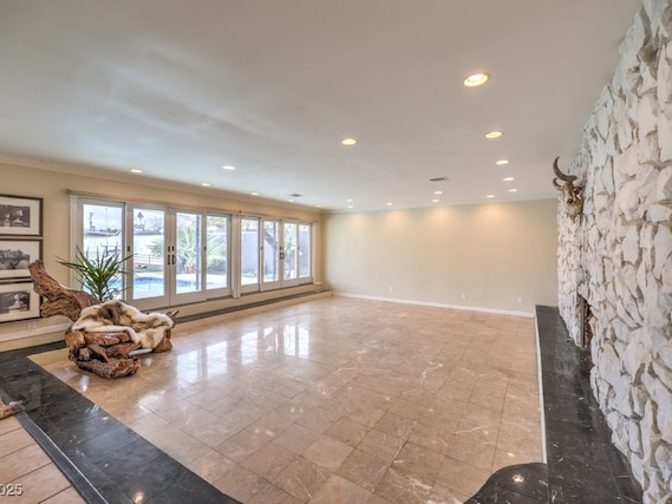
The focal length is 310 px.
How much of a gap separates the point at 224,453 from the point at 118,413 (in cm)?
123

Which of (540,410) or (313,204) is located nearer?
(540,410)

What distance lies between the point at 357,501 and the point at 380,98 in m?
2.68

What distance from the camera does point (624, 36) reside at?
1638mm

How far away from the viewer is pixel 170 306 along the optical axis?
19.2 feet

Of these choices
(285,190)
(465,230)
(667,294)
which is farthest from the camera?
(465,230)

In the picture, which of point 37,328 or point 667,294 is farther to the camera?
point 37,328

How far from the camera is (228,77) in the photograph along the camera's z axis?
2.01 metres

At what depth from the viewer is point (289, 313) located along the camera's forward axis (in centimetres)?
701

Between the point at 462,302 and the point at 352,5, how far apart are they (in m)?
7.15

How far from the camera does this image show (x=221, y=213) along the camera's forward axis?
673cm

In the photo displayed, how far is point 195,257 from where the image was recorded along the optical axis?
20.9 ft

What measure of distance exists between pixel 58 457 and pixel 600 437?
358 cm

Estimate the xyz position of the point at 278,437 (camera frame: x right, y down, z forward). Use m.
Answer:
(-0.47, 1.49, 2.49)

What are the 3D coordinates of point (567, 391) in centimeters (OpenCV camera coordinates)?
(198, 119, 268)

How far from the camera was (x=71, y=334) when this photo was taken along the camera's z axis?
3.62 meters

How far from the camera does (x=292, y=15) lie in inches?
57.9

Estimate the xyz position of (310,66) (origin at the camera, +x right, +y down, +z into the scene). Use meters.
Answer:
(-0.16, -1.13, 1.89)

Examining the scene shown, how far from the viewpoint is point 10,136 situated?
3133 millimetres

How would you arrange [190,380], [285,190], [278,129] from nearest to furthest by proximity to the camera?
[278,129] → [190,380] → [285,190]

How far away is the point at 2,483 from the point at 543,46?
4.03 m

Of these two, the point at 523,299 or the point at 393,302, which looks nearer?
the point at 523,299

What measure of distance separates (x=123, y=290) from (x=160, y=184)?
1.92m
